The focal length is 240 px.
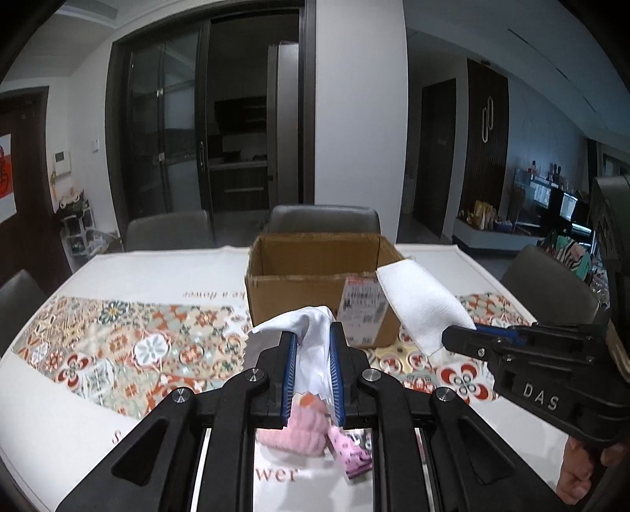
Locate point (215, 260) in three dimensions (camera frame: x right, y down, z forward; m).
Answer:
(-0.282, -0.022, 0.668)

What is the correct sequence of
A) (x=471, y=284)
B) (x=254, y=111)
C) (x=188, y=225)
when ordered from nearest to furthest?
(x=471, y=284), (x=188, y=225), (x=254, y=111)

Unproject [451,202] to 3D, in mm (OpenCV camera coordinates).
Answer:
(1637, -771, 2449)

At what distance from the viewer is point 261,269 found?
1.427ft

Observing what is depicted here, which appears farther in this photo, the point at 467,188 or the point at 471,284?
the point at 467,188

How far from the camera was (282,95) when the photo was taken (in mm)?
1294

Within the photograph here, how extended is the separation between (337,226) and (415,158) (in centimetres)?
320.2

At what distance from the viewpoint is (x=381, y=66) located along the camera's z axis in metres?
1.054

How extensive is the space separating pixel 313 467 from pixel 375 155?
1.524m

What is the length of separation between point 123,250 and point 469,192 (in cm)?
339.7

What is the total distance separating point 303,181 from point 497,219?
7.379 feet

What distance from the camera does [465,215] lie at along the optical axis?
2.219 meters

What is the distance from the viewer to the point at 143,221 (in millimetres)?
723

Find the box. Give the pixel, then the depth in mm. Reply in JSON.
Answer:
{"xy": [315, 299], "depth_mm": 322}

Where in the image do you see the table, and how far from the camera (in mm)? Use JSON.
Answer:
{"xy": [158, 272], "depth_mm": 606}

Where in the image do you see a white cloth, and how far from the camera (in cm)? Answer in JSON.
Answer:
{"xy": [311, 327], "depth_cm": 11.3}

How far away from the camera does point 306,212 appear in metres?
0.773

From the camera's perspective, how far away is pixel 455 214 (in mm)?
2373

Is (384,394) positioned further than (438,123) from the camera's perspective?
No

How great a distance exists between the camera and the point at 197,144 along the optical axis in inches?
52.45
